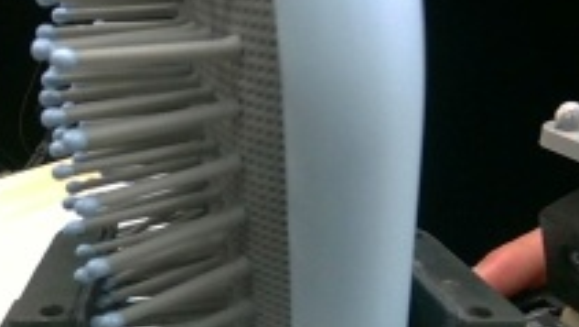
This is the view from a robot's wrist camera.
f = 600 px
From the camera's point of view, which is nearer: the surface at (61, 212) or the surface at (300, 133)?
I'd say the surface at (300, 133).
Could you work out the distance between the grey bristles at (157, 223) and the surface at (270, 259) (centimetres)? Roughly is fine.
roughly 2 centimetres
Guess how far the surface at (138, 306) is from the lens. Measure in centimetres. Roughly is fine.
8 centimetres from the camera.
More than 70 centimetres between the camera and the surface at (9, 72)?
yep
